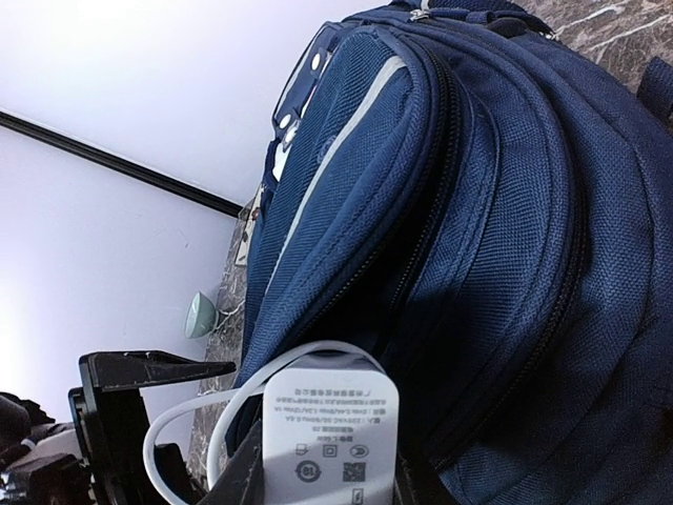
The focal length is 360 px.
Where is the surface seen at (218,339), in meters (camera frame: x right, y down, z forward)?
(-0.251, 0.198, 0.787)

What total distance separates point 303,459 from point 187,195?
1010 mm

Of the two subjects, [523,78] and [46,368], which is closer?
[523,78]

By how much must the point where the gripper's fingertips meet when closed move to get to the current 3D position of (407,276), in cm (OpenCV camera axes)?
(2.4, -4.5, 1.4)

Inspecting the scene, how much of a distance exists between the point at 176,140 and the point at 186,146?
32 millimetres

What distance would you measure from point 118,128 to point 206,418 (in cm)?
71.8

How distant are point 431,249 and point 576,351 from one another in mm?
53

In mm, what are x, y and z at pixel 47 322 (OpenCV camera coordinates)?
(-677, 167, 680)

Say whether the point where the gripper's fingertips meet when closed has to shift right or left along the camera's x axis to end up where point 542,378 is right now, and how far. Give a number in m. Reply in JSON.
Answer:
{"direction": "right", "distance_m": 0.064}

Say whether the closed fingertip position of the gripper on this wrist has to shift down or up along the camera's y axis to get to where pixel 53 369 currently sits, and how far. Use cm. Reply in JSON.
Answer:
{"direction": "down", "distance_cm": 22.6}

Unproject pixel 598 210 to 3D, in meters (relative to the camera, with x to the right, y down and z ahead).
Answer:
(0.074, -0.011, 0.078)

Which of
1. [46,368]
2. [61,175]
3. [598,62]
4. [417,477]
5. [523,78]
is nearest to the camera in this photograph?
[417,477]

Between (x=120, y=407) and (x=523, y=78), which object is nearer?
(x=523, y=78)

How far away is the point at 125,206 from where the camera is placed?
875mm

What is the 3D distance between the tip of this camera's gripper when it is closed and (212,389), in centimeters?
71.7

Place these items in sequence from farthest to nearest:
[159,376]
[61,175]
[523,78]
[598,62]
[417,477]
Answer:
[61,175], [598,62], [159,376], [523,78], [417,477]

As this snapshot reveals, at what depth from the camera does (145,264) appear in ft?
2.85

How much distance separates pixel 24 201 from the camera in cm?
70.7

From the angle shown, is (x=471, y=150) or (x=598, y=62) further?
(x=598, y=62)

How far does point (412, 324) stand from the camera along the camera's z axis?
0.359 ft

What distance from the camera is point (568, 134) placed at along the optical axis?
88 millimetres

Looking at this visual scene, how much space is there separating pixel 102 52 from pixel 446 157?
747 mm

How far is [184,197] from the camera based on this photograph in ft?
3.23

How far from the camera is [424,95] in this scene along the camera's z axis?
0.303 feet

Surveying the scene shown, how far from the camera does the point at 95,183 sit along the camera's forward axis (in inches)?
32.91

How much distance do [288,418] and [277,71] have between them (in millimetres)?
625

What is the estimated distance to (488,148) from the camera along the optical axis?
9.5 cm
